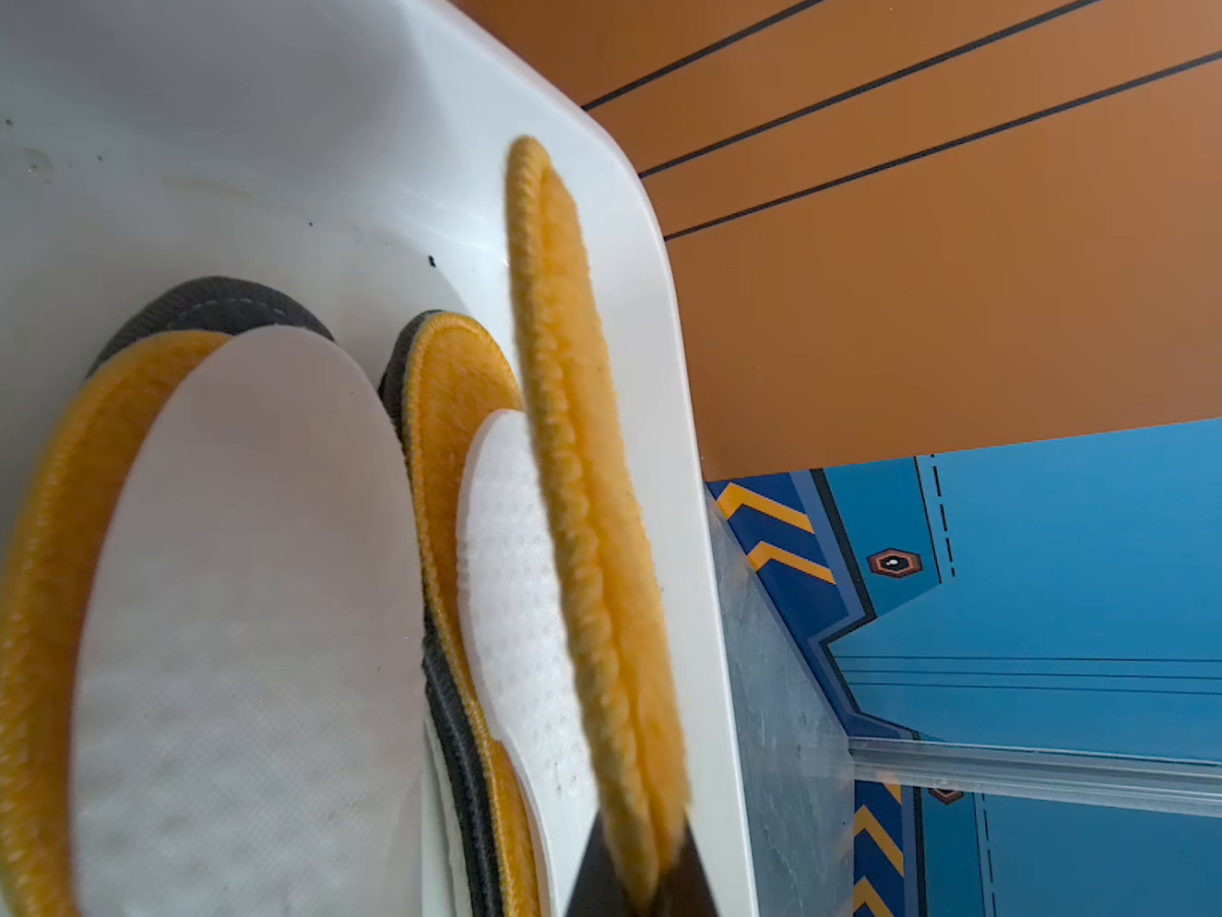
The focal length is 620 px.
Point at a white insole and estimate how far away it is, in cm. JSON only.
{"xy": [248, 705], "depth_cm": 11.9}
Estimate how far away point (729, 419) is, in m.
0.448
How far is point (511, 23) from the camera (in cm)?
28.0
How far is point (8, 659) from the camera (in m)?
0.104
